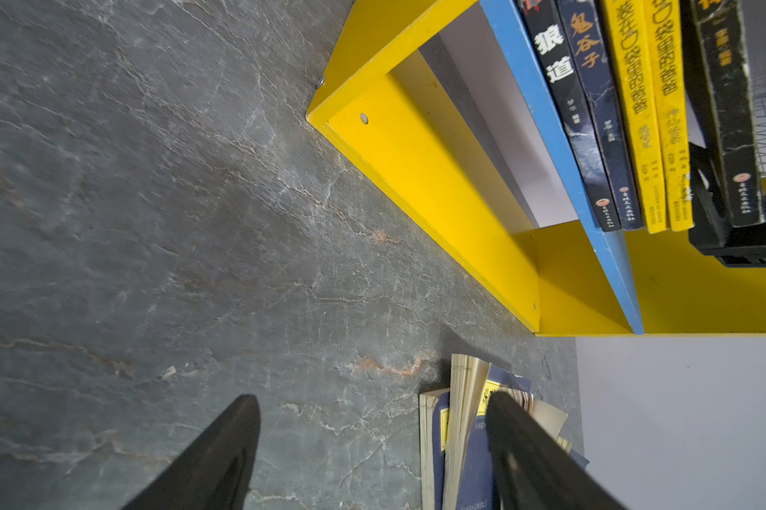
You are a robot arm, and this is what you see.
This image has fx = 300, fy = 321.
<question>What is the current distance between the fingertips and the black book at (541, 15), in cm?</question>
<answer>approx. 18.4 cm</answer>
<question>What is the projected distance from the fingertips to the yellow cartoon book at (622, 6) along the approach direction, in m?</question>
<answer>approx. 0.099 m</answer>
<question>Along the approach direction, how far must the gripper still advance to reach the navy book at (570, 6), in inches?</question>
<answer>approx. 4.2 in</answer>
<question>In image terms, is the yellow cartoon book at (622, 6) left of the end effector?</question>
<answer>no</answer>
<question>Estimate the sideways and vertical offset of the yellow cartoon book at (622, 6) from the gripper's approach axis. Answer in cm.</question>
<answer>11.6 cm right, then 11.7 cm up</answer>
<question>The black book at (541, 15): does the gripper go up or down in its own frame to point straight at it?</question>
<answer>up</answer>
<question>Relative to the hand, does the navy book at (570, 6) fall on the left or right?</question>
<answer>right</answer>
